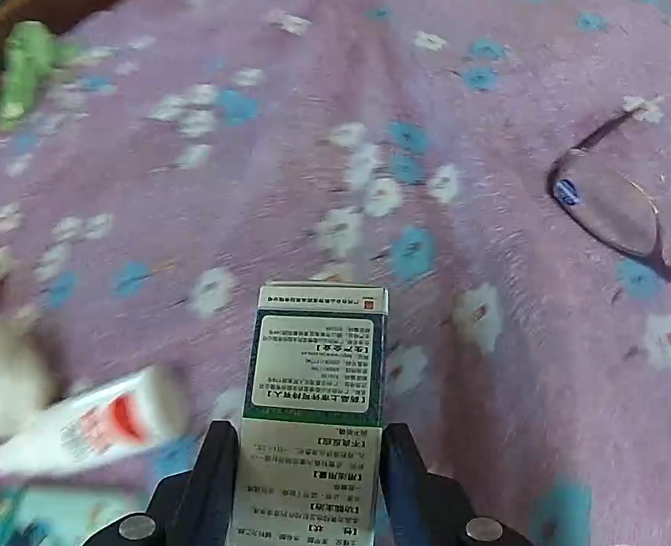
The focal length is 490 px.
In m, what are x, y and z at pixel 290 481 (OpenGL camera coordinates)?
(-0.010, -0.047, -0.102)

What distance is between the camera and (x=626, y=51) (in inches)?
9.98

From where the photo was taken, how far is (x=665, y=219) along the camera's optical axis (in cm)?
18.3

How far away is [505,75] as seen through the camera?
25.9 cm

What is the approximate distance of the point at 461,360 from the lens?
6.75 inches

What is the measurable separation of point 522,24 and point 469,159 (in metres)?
0.149

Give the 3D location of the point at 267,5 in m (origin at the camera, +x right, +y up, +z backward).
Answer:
(-0.061, 0.258, -0.413)

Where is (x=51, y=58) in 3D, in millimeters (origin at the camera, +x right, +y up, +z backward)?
(-332, 265, -468)

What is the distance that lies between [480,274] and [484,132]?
0.287 feet

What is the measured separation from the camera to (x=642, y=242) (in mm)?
180

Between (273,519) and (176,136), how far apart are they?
0.905 feet

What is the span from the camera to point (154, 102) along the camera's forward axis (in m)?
0.350

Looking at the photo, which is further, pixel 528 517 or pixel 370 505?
pixel 528 517

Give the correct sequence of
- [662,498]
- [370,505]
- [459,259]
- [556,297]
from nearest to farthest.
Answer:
[370,505]
[662,498]
[556,297]
[459,259]

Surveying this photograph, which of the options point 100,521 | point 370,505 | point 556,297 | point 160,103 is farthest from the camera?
point 160,103

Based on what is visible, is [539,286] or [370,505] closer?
[370,505]

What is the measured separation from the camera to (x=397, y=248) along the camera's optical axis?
207 mm

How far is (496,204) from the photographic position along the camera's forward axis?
208 millimetres

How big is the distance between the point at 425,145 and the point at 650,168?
117 mm

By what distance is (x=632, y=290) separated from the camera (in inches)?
6.68

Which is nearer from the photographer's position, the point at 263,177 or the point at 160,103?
the point at 263,177

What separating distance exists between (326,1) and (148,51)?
187 millimetres

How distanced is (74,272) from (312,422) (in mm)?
214
